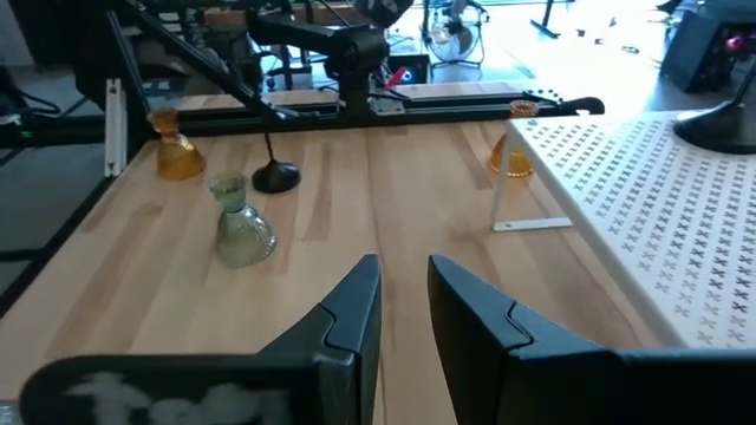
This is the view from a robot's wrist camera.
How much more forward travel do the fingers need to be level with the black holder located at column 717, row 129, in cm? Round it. ~23cm
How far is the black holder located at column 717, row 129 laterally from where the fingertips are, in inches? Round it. 11in right
